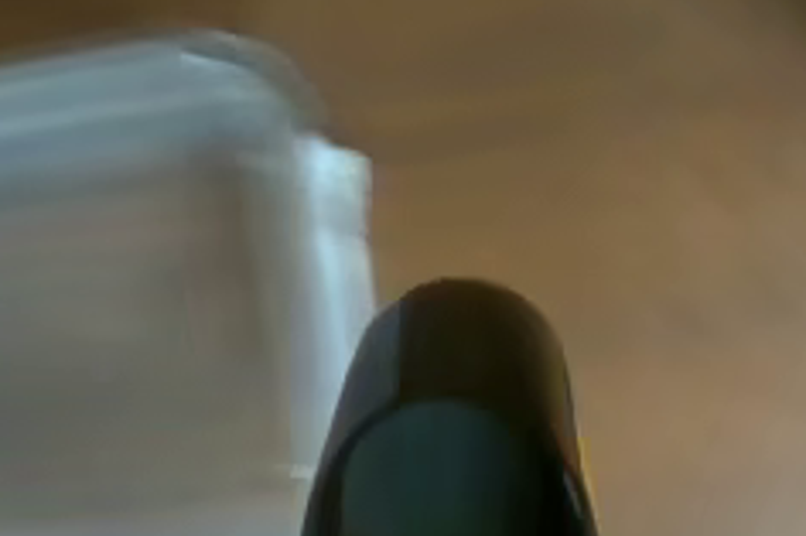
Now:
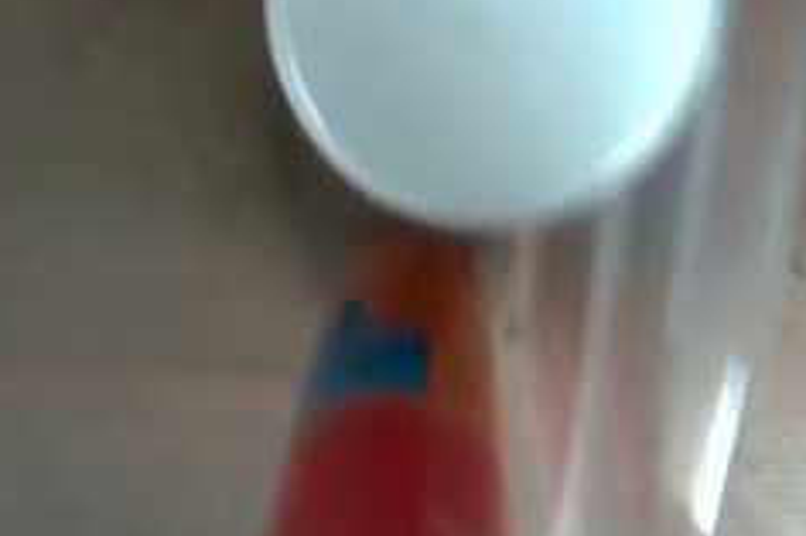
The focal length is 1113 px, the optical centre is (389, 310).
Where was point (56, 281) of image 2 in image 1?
[148, 459]
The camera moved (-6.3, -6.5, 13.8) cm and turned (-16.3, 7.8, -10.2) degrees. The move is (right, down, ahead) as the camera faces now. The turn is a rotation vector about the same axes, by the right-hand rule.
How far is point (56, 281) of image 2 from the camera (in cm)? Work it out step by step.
Same point in image 1: (148, 459)
Lens distortion: small
Without the rotation = (148, 459) rotated by (16.3, -7.8, 10.2) degrees = (-14, 79)
Disparity in y = 79 - 281 = -202 px
Pixels from centre = 79 - 310 = -231 px
Depth = (focal length × move down - pixels from centre × move ahead) / disparity = (1113 × (-6.5) - (-231) × 13.8) / (-202) = (-7234.5 - (-3187.8)) / (-202) = -4046.7 / (-202) = 20.0 cm
